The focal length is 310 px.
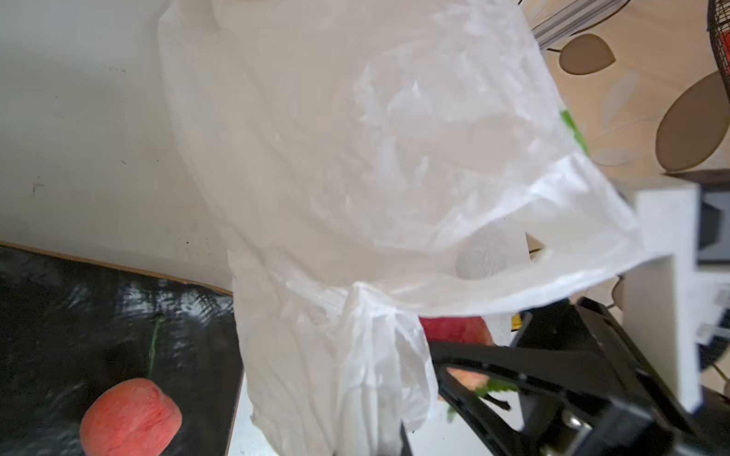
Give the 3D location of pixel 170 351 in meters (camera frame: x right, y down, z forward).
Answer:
(-0.114, 0.068, 0.185)

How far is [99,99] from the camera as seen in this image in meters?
0.200

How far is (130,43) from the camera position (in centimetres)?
21.8

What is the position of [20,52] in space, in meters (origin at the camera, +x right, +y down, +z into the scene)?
(-0.194, -0.092, 0.181)

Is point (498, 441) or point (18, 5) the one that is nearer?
point (498, 441)

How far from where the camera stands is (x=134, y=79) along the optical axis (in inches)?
8.47

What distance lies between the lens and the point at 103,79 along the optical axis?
0.204 meters

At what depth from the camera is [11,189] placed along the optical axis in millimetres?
168

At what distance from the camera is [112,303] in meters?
0.173

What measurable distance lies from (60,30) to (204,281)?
166mm

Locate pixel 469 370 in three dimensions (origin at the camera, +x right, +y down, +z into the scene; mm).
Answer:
(46, 58, 133)

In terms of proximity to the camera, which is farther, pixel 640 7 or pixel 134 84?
pixel 640 7

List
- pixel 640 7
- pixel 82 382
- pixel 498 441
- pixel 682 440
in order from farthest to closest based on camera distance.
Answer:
pixel 640 7 → pixel 82 382 → pixel 498 441 → pixel 682 440

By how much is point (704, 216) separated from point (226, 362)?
23.8 cm

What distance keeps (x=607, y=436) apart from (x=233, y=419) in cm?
19.6

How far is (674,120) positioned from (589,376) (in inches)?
24.17

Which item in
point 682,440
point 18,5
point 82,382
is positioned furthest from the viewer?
point 18,5

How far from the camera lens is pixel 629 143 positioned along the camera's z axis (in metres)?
0.539

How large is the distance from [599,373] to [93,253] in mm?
257

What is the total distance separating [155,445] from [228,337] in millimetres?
62

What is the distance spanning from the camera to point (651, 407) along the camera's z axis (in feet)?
0.335

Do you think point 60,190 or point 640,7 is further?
point 640,7

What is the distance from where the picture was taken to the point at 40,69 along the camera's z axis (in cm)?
18.5
